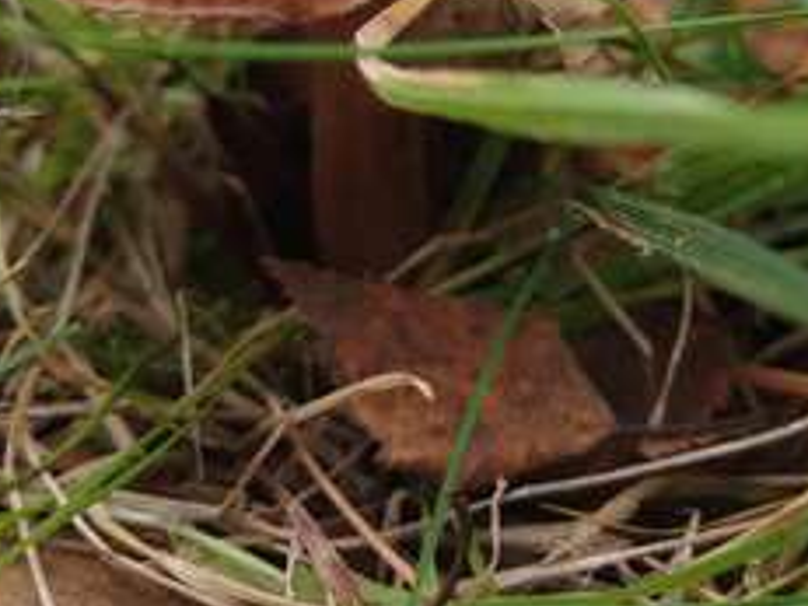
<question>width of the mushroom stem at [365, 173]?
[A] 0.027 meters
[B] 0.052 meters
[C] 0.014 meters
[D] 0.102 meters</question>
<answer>C</answer>
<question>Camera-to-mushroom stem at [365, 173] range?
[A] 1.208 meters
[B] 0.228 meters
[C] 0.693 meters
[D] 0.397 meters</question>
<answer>B</answer>
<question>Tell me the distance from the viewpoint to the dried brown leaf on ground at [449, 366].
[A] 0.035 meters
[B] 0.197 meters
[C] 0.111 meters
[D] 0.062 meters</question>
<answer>B</answer>
